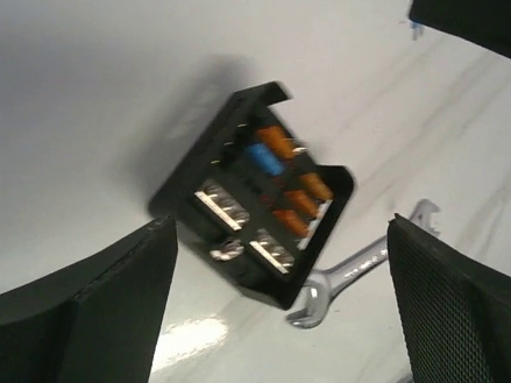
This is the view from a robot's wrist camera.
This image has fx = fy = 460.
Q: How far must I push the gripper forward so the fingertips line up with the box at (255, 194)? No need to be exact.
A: 5 centimetres
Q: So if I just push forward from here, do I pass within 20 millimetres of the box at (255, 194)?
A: Nope
